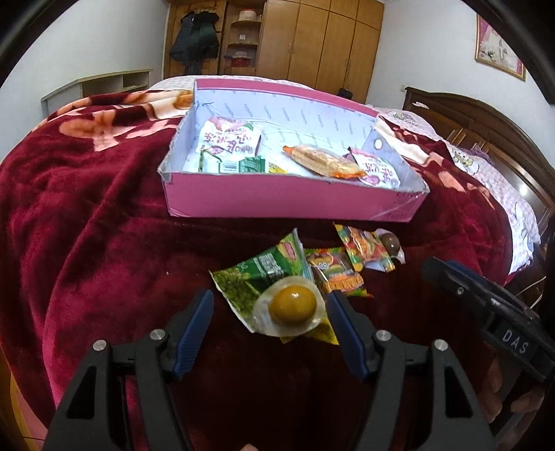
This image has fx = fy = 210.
Between the red blanket at (86, 243) and point (165, 209), the one that lies farther from the camera is point (165, 209).
The camera depth at the pink box at (287, 199) is 170 millimetres.
From the viewpoint of this photo, point (218, 165) is 167 millimetres away.
The distance separating the red blanket at (86, 243) and the pink box at (287, 199) is roughly 175 millimetres.
The front-to-back separation from point (151, 349) back to point (416, 199) is 131 millimetres.
In camera coordinates, point (237, 61) has a depth of 2174 millimetres.
